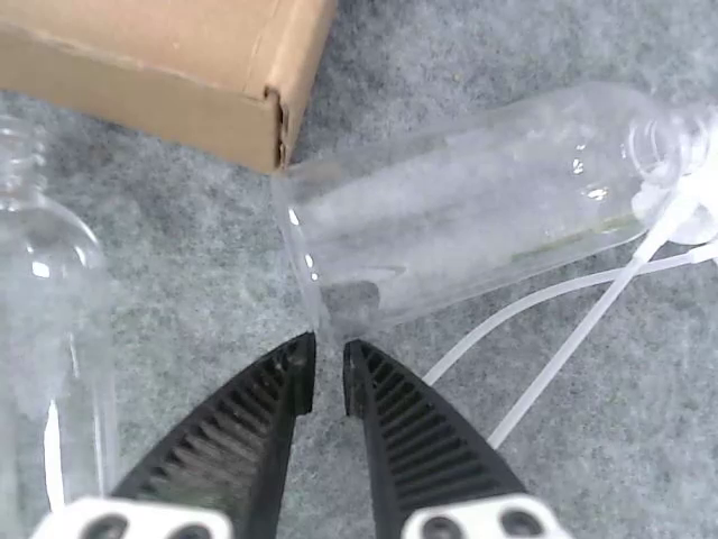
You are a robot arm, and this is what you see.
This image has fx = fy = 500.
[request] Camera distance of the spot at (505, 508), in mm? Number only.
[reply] 74
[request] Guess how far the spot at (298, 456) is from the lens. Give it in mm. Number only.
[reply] 134
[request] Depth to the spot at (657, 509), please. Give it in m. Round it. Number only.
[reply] 0.15
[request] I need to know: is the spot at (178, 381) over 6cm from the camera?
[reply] yes
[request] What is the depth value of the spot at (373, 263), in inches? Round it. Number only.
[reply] 5
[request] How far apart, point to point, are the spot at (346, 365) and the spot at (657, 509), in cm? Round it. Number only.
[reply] 11
